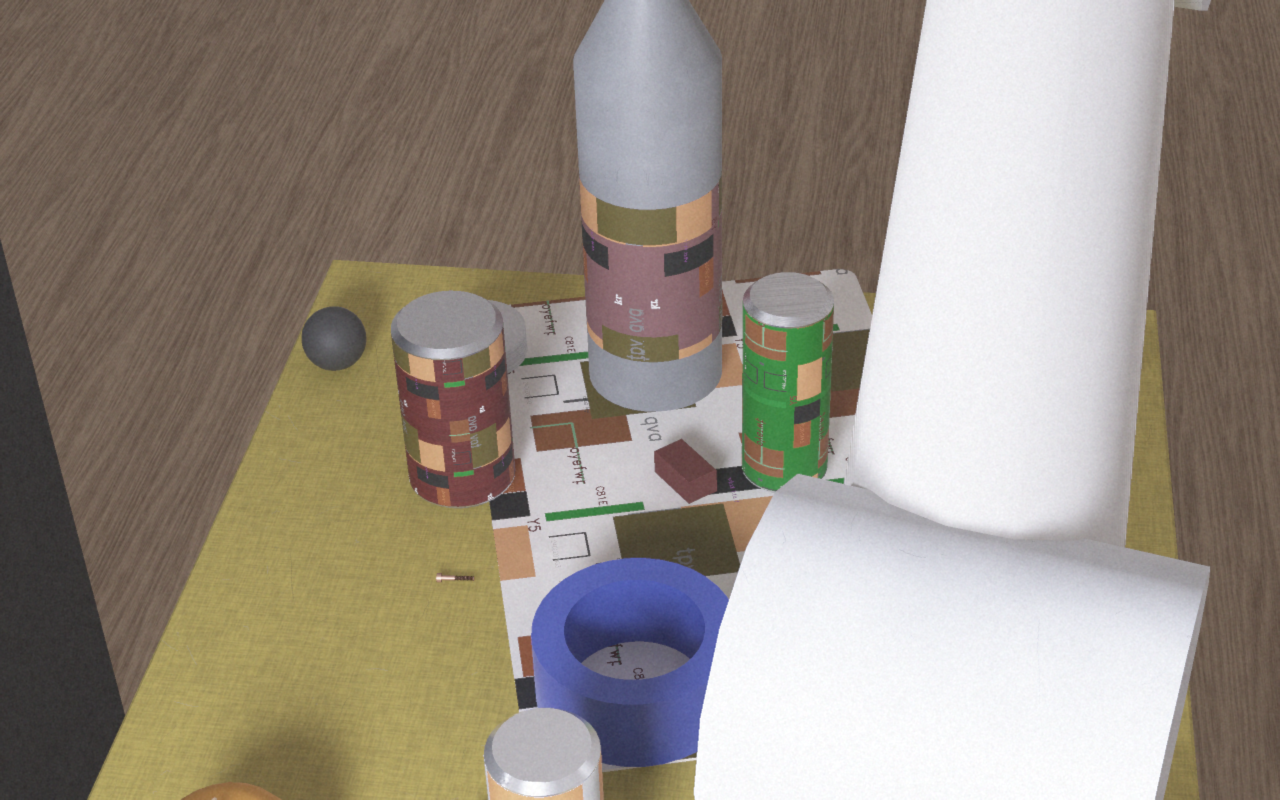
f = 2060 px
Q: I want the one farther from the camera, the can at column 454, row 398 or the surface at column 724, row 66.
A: the surface at column 724, row 66
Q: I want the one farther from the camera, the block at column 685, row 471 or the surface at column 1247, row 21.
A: the surface at column 1247, row 21
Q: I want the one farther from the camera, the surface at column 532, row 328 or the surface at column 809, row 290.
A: the surface at column 532, row 328
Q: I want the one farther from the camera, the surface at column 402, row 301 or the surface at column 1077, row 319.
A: the surface at column 402, row 301
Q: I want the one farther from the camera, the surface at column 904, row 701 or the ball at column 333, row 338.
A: the ball at column 333, row 338
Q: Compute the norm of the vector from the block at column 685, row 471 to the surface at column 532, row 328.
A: 0.20 meters
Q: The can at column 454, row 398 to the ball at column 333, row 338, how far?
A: 0.18 meters
